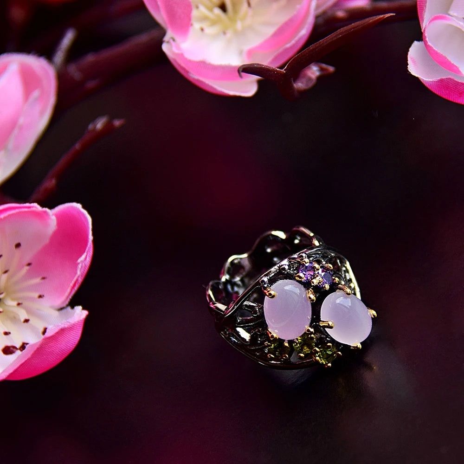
Measured from the camera, the white oval cabochon stone at pixel x=287, y=310 is 13 centimeters away.
The cocktail ring at pixel x=290, y=302 has a width of 2 centimeters.
The estimated depth of the cocktail ring at pixel x=290, y=302 from the camera is 13 centimeters.
